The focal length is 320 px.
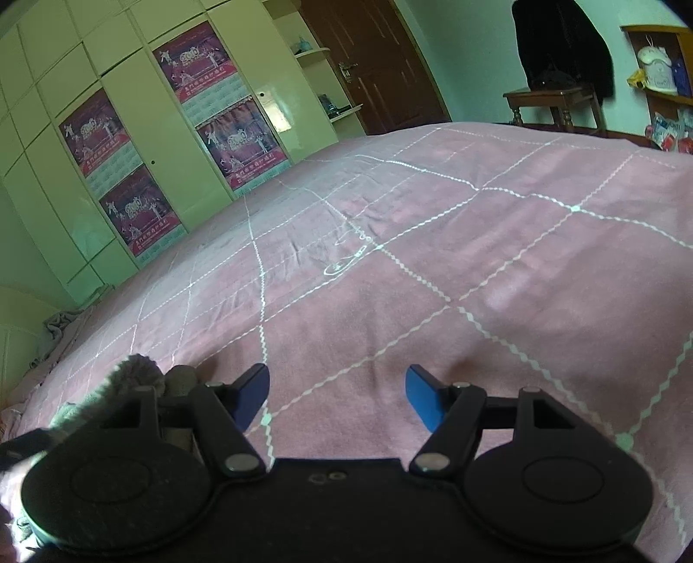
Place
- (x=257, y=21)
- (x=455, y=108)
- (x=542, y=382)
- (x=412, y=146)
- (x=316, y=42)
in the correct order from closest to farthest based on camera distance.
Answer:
(x=542, y=382)
(x=412, y=146)
(x=257, y=21)
(x=316, y=42)
(x=455, y=108)

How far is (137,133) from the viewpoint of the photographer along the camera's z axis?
5.109 ft

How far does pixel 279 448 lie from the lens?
0.182 metres

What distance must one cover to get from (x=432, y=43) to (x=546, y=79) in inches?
55.43

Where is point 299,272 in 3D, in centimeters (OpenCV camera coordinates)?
(-4.6, -2.8, 40.2)

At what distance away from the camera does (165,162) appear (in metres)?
1.702

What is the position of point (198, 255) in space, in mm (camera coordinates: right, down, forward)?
(-361, -103, 787)

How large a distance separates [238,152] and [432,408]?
207.6cm

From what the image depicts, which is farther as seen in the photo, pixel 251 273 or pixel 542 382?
pixel 251 273

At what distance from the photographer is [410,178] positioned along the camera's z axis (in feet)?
1.553

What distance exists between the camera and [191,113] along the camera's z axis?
163.3 centimetres

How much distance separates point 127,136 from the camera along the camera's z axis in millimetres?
1543

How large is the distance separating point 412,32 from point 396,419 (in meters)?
3.273

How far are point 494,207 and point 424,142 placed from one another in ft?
1.254

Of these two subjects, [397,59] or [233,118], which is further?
[397,59]

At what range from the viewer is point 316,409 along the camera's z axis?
19.9 centimetres

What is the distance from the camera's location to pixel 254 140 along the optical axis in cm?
184.4

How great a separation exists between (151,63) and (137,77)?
0.122 meters

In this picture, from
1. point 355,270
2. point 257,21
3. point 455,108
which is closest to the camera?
point 355,270

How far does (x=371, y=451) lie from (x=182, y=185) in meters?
2.069

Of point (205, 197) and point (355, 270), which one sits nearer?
point (355, 270)

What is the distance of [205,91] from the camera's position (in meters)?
1.603

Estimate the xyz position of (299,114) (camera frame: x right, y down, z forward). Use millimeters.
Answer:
(-244, -1170, 1871)
